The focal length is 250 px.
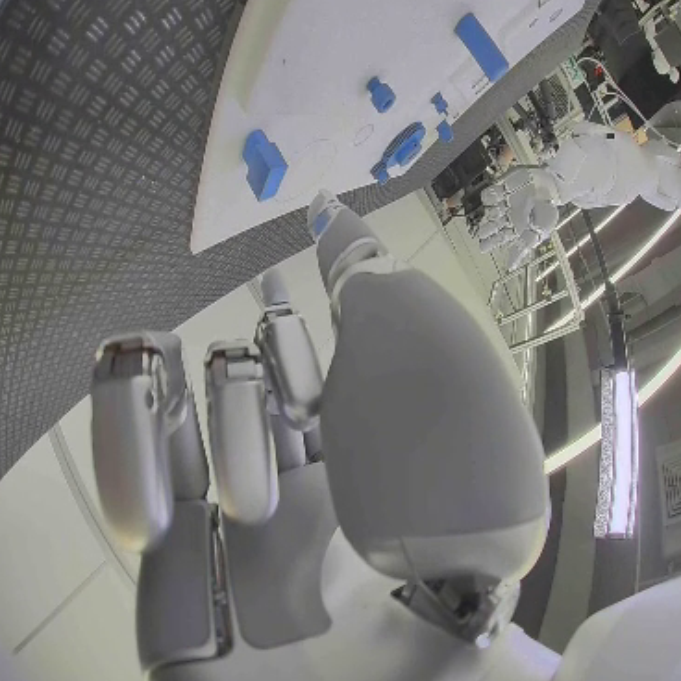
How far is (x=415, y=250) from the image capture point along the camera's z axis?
1387mm

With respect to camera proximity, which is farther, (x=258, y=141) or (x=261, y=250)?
(x=261, y=250)

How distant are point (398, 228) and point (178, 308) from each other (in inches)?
52.06

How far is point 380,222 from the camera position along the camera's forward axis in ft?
4.267

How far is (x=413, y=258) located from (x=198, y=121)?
1417 mm

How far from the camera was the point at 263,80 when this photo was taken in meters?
0.072

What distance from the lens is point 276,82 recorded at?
7.7 centimetres

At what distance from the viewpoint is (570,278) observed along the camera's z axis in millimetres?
1039

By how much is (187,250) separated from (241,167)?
0.252 ft

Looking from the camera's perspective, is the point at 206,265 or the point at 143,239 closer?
the point at 143,239

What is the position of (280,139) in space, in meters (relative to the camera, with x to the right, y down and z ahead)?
(-0.037, -0.097, 0.129)

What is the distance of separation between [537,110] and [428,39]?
2.877 ft

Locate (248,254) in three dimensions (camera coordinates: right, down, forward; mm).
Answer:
(-105, -77, 266)

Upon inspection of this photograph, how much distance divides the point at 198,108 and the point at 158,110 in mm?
19

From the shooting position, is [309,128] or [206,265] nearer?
[309,128]

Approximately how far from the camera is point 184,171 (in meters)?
0.105

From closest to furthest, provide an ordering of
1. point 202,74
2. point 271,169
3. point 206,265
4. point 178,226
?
point 202,74, point 271,169, point 178,226, point 206,265

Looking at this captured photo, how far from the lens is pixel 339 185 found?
27.0 cm

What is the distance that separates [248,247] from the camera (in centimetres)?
25.1

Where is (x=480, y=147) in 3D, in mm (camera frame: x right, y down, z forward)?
(1050, -1147, 1461)

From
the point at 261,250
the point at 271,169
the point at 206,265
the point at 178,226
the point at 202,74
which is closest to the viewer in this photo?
the point at 202,74

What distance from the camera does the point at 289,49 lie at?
0.216 feet

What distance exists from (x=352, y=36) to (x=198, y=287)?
9.14 inches
